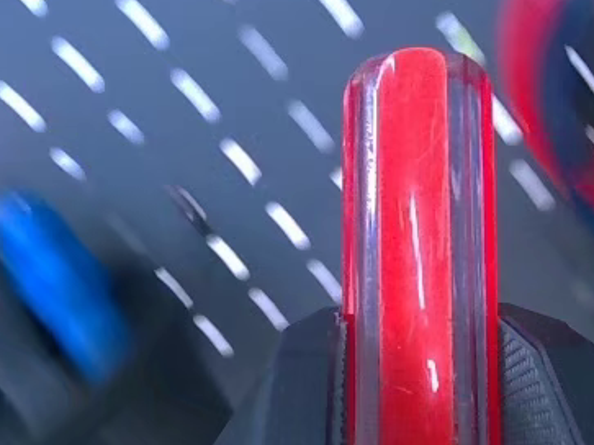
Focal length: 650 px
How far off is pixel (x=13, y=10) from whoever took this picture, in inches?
~7.4 inches
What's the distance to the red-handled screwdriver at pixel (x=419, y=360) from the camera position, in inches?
~3.3 inches
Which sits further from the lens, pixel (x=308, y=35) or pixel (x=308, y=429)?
pixel (x=308, y=35)
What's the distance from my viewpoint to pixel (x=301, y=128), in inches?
~7.2 inches
